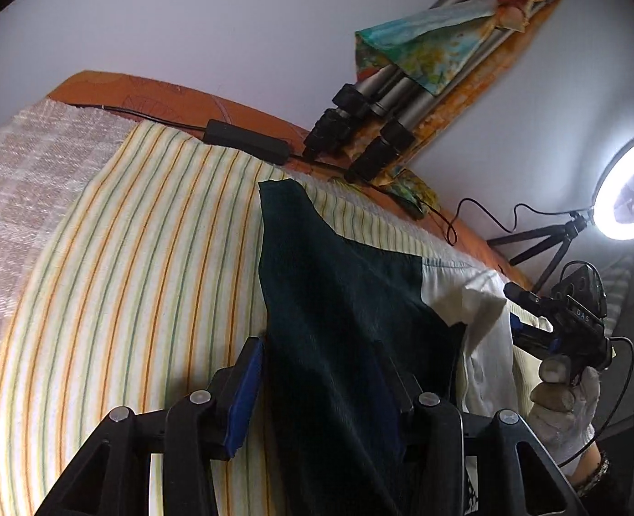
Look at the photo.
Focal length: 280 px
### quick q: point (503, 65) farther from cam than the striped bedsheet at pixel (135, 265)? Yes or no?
yes

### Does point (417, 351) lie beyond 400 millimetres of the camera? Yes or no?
no

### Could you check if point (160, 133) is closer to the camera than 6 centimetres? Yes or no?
no

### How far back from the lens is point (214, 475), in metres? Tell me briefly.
The range from the camera to point (214, 475) is 0.080 metres.

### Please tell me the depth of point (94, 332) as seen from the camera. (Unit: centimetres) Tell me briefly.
Point (94, 332) sits 8.4 centimetres from the camera.

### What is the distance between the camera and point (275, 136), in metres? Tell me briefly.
Seen from the camera, point (275, 136) lies at a depth of 0.237 metres.

